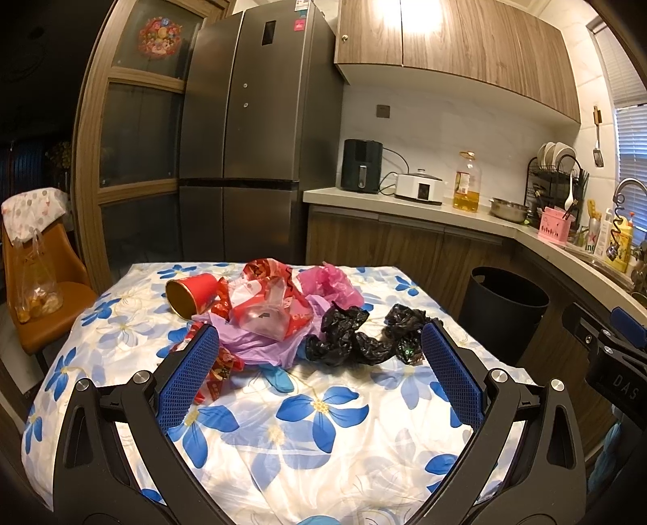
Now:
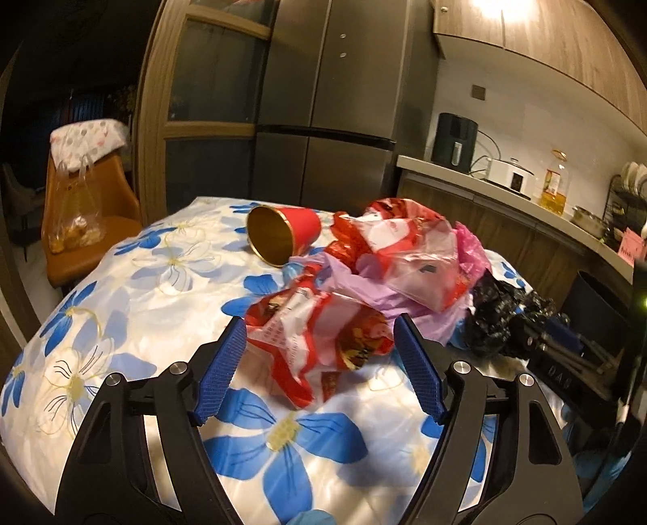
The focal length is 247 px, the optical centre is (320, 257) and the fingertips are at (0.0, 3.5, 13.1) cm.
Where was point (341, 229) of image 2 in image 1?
[223, 291]
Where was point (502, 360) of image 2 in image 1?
[359, 366]
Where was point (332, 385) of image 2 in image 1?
[216, 390]
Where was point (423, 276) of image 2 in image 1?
[264, 319]
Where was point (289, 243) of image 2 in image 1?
[193, 304]
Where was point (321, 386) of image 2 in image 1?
[208, 390]
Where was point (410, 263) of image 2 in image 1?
[254, 313]
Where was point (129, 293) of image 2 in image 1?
[100, 352]
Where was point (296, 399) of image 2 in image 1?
[195, 398]
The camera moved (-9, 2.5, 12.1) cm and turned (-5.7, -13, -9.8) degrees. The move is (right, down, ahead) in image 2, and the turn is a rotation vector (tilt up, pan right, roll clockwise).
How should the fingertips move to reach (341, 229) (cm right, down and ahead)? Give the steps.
In image 1: (223, 291)
Lens distortion: too large to triangulate
Depth ≈ 25.5 cm
Right of the camera = (x - centre x) · depth / focal length = (341 - 320) · 25.5 / 247 = 2.2 cm
Down from the camera = (y - centre y) · depth / focal length = (229 - 257) · 25.5 / 247 = -2.9 cm
Offset = (right, down, depth) - fingertips = (2.2, -2.9, 25.5) - (0.0, 3.5, 13.1) = (2.2, -6.4, 12.4) cm
Between the fingers? no
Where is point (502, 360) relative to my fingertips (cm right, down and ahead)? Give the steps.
In image 1: (359, 366)
Lens distortion: too large to triangulate
Depth ≈ 18.9 cm
Right of the camera ≈ 18.9 cm
Down from the camera ≈ 10.8 cm
Offset = (right, down, depth) - fingertips = (18.9, 10.8, 18.9) - (0.0, 3.5, 13.1) = (18.9, 7.3, 5.8) cm
Between the fingers? no
